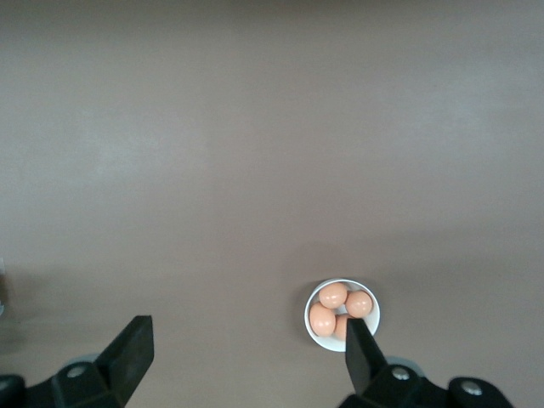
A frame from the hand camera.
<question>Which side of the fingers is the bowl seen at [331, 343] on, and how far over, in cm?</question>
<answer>10.6 centimeters right</answer>
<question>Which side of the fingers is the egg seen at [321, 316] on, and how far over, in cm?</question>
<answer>8.9 centimeters right</answer>
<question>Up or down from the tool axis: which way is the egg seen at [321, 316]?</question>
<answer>down</answer>
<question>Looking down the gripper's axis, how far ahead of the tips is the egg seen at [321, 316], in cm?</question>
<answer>roughly 33.6 centimeters</answer>
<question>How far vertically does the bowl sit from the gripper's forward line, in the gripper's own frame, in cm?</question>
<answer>20.1 centimeters down</answer>
